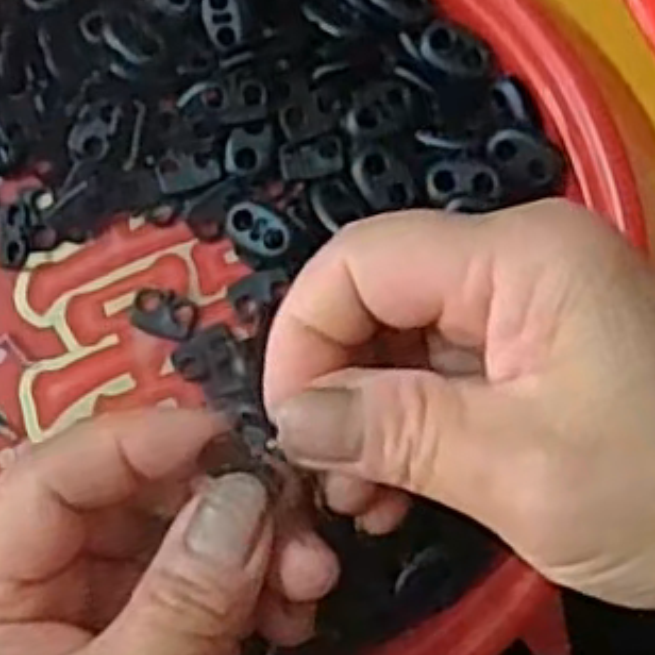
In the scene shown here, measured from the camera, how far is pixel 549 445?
0.707 feet

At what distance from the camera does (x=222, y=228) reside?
33.8 centimetres

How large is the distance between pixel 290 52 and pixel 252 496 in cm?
13.7

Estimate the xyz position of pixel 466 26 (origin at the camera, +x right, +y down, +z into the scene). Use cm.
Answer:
(3.8, -8.2, 33.2)

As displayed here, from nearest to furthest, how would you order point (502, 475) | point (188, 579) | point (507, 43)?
point (502, 475)
point (188, 579)
point (507, 43)

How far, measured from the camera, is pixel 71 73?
1.086 ft

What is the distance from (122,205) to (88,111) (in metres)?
0.027

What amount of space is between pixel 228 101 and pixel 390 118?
0.146 ft

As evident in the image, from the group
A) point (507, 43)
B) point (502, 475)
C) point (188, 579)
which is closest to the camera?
point (502, 475)

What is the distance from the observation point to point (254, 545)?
24.9cm

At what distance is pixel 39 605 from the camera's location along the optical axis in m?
0.244

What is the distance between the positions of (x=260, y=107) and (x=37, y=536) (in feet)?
0.462

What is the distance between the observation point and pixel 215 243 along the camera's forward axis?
13.40 inches

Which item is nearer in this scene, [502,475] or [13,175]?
[502,475]

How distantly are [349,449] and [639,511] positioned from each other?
0.180 ft

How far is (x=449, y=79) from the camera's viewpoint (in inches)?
13.14

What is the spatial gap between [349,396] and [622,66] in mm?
166

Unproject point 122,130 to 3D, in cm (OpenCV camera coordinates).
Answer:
(-5.6, -5.4, 33.4)

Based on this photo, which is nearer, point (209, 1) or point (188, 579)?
point (188, 579)

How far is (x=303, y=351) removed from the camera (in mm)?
244

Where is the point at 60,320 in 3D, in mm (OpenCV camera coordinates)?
(-74, -2, 338)

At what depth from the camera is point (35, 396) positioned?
33.5cm

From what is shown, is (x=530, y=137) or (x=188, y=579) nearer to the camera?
(x=188, y=579)
